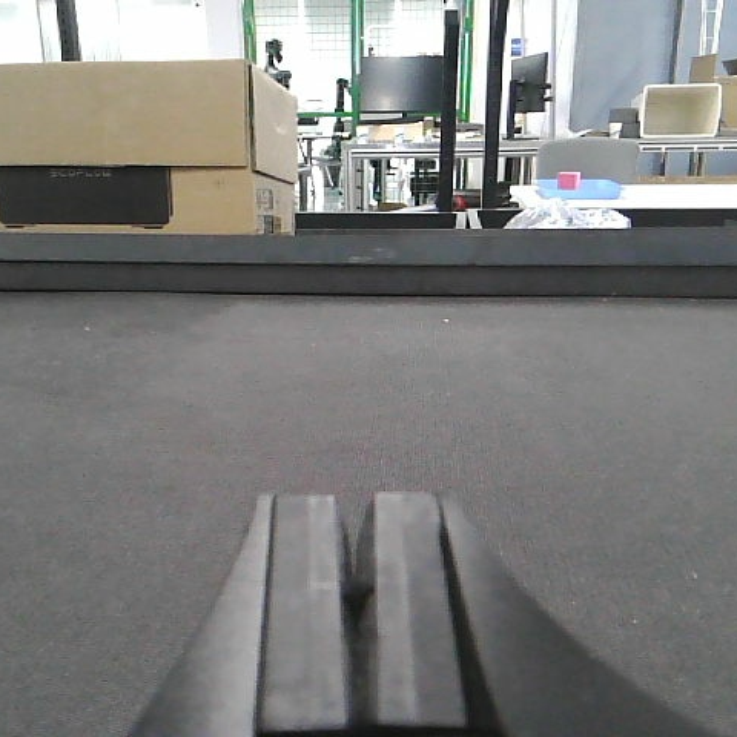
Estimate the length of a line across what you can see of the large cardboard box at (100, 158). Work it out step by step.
True size ≈ 21.5 cm
Endpoints: (100, 62), (100, 231)
Size in pixels = 231 - 62 = 169 px
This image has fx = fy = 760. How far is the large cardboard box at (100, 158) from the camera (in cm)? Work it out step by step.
Depth = focal length * true size / size in pixels = 760 * 21.5 / 169 = 96.7 cm
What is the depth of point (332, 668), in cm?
8.0
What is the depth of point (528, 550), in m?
0.415
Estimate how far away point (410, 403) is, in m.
0.621
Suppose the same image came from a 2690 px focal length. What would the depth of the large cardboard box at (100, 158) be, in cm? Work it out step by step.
Depth = focal length * true size / size in pixels = 2690 * 21.5 / 169 = 342.2 cm
